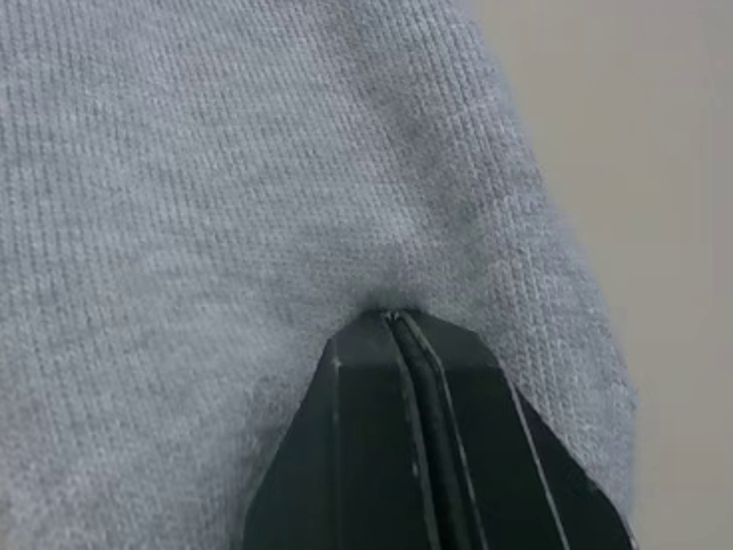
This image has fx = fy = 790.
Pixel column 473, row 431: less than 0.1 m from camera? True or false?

True.

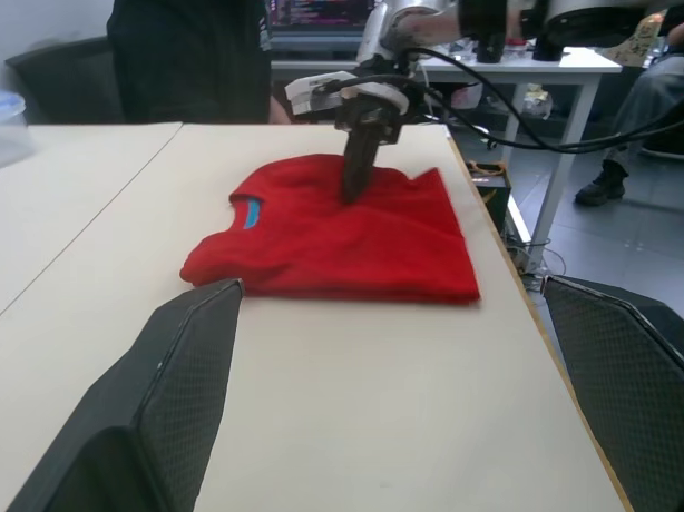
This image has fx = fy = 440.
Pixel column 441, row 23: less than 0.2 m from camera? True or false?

False.

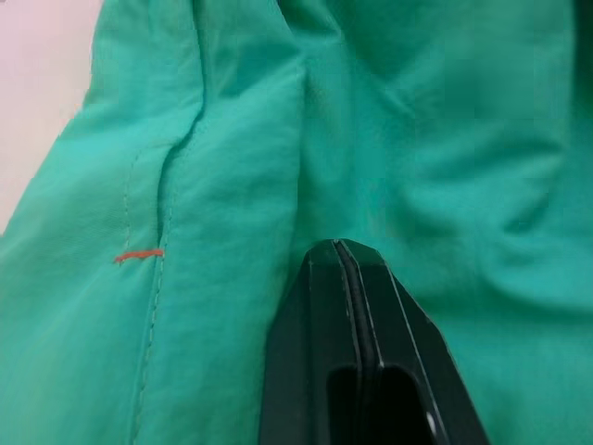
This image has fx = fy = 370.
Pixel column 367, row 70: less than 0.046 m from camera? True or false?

False.

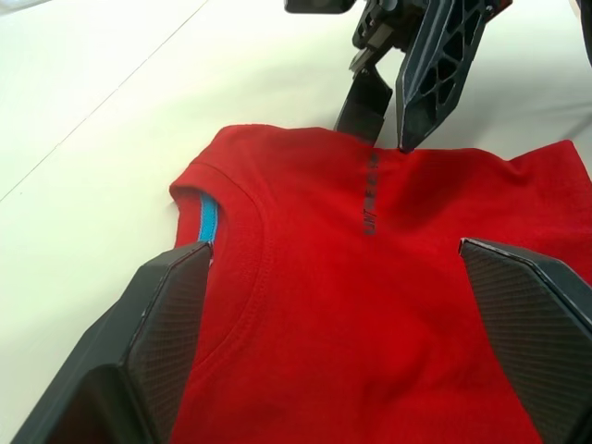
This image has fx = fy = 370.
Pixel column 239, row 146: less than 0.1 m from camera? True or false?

False.

